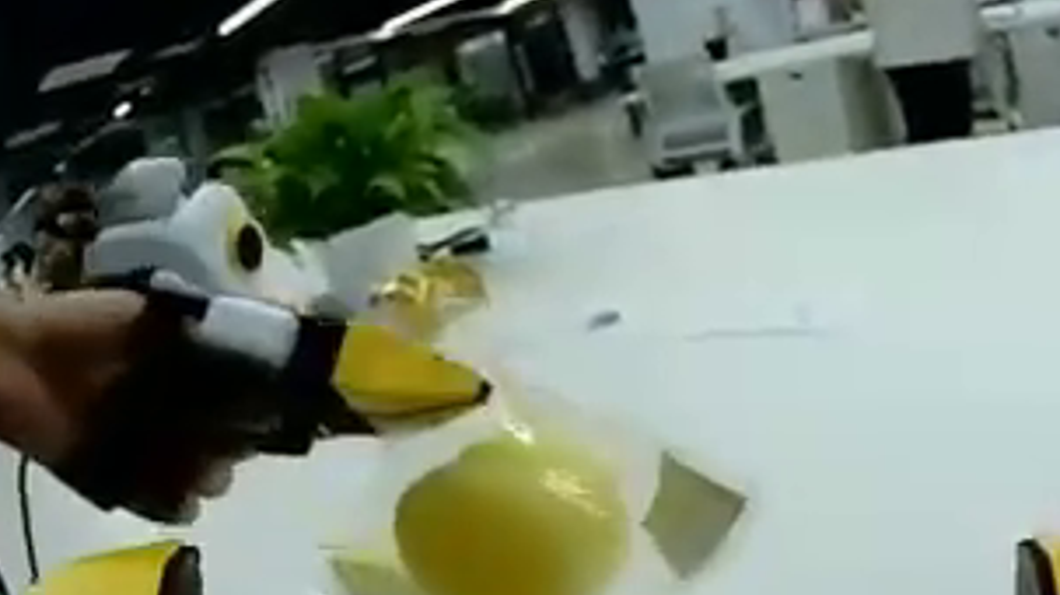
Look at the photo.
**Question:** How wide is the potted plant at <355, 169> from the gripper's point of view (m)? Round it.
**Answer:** Somewhere near 0.31 m.

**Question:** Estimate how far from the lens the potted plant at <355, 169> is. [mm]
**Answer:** Depth: 986 mm.

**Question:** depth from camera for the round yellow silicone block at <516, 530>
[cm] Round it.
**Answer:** The depth is 21 cm.

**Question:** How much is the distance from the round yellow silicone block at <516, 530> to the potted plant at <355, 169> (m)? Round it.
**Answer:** 0.86 m

